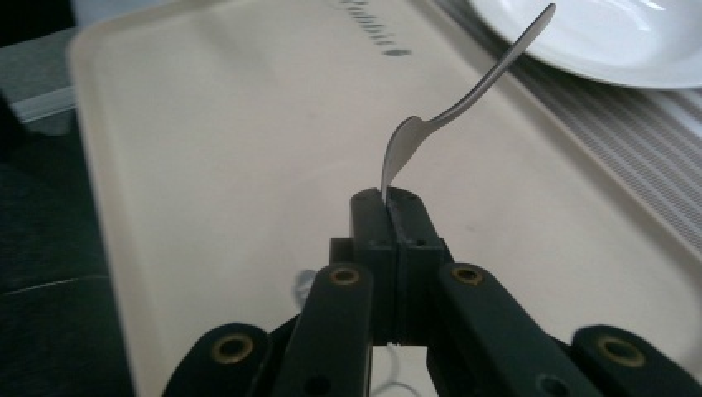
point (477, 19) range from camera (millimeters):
300
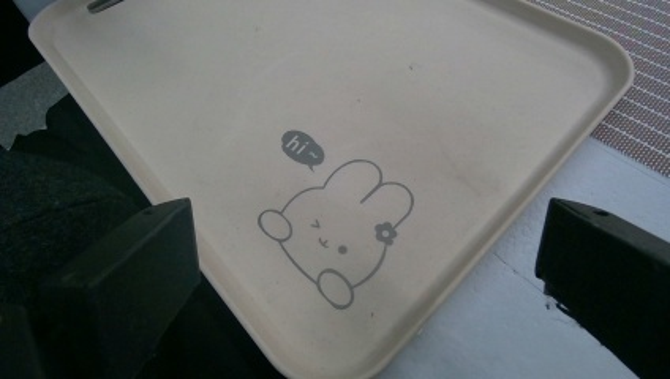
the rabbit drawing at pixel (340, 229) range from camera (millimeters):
182
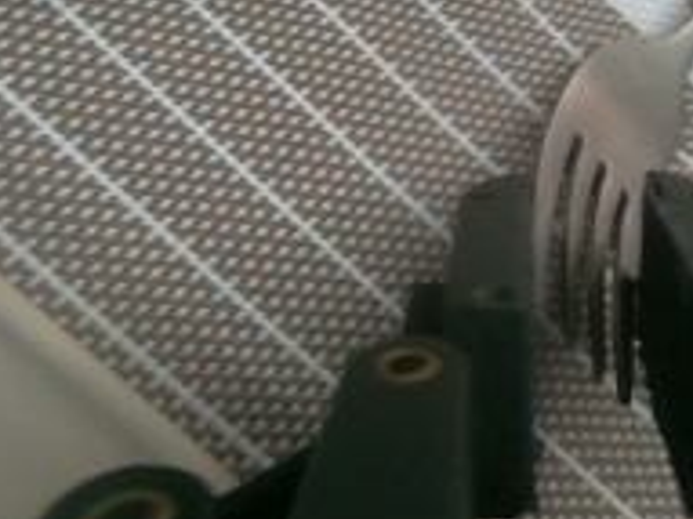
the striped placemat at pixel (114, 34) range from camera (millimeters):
110
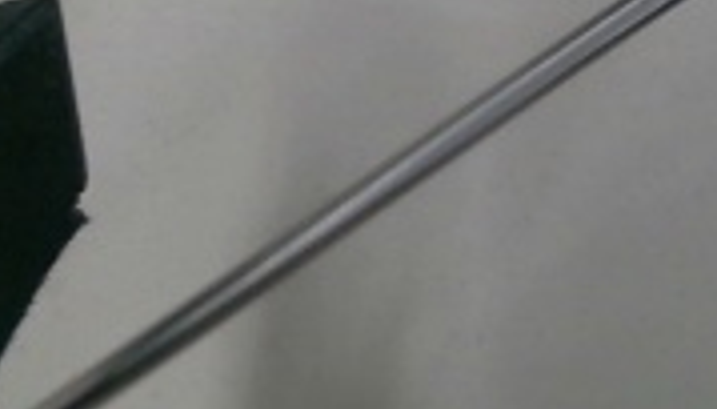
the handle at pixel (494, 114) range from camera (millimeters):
166
